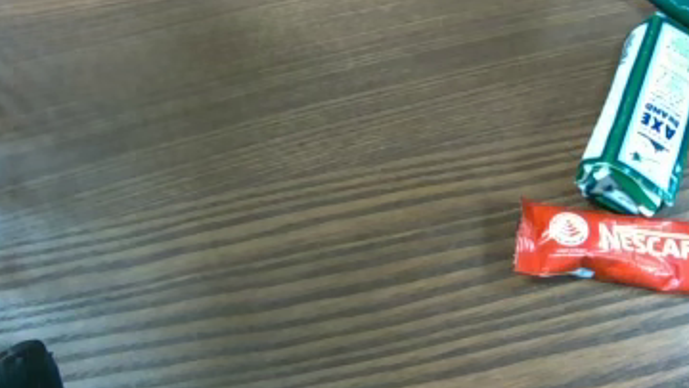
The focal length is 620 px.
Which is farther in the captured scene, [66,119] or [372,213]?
[66,119]

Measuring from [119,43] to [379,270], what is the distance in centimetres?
17.0

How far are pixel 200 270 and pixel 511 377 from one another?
0.127 metres

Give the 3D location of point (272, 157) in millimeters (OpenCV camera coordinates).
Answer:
(-31, -16, 274)

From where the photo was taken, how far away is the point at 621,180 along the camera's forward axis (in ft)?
0.806

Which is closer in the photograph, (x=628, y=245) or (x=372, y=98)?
(x=628, y=245)

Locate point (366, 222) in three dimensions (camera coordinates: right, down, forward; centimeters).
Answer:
(1.0, 1.2, 26.0)

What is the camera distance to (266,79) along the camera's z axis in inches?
11.54

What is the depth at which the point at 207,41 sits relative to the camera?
0.304 meters

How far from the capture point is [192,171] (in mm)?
273

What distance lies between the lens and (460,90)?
286mm

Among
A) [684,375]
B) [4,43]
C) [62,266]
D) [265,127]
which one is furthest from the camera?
[4,43]

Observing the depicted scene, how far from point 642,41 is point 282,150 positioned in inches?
6.86

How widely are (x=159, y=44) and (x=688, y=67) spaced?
0.248 meters

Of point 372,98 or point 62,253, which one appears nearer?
point 62,253

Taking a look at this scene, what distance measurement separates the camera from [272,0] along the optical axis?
31.4 cm

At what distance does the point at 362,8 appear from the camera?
310mm

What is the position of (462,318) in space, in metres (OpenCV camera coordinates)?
(0.046, 0.048, 0.242)

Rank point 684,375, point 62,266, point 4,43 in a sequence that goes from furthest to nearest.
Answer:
point 4,43 > point 62,266 > point 684,375

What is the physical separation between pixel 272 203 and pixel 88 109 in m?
0.099

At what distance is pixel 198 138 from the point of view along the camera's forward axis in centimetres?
28.0

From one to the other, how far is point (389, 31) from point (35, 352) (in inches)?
9.61

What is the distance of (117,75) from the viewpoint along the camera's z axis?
29.6 centimetres
